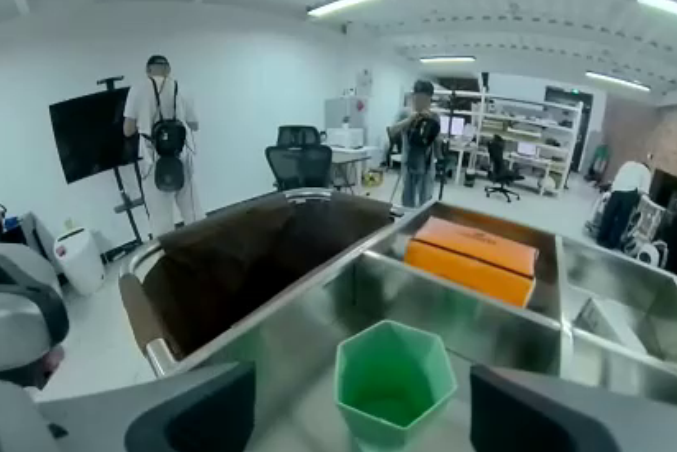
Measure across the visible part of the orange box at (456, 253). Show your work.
Actual span ≈ 14.7 cm
Endpoints: (413, 239), (535, 279)
Apparent span = √((535 - 413)² + (279 - 239)²) = 128 px
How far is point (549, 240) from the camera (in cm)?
30.9
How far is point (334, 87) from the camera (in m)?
3.622
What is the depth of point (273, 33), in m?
2.617
